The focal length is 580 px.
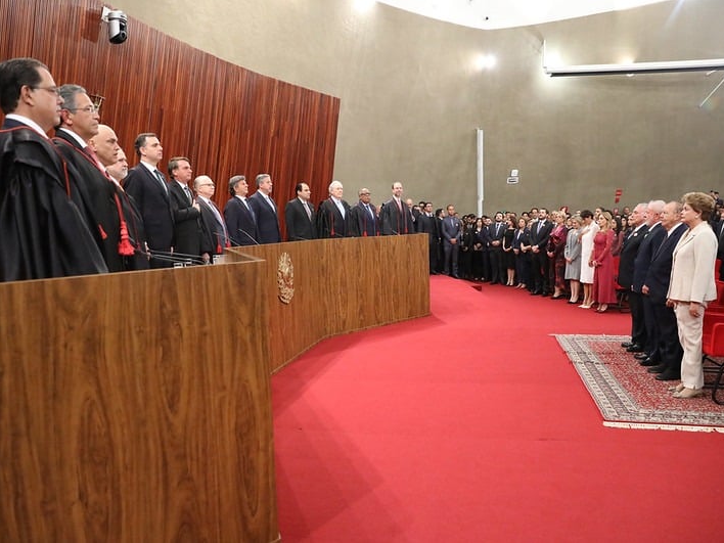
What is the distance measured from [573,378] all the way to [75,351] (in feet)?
11.4

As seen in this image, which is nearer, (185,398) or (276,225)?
(185,398)

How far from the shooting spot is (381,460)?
2.71m

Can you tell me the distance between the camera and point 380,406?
351 centimetres

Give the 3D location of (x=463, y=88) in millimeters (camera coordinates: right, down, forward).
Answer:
(2253, -4056, 12936)

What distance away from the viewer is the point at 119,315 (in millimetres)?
1524

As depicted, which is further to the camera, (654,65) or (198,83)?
(654,65)

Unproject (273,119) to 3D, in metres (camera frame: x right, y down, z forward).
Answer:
(-1.22, -2.10, 8.02)

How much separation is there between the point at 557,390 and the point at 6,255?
3261mm

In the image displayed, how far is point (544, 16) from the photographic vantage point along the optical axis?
12924 mm

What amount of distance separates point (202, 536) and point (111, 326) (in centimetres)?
69

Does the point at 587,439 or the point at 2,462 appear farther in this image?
the point at 587,439

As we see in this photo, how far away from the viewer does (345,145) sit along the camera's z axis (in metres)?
10.7

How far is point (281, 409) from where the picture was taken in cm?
346

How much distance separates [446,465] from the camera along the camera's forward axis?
104 inches

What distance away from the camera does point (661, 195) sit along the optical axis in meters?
12.6

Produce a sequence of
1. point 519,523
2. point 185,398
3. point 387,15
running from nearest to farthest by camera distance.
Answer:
point 185,398 → point 519,523 → point 387,15

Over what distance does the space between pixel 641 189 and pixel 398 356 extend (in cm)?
1013

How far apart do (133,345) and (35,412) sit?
0.91ft

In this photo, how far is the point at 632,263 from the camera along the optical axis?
5.14 m

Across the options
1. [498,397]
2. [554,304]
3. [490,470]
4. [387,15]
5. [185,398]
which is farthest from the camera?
[387,15]

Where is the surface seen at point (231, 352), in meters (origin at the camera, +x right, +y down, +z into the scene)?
(-0.40, 0.25, 1.80)

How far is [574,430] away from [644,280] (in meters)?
1.92
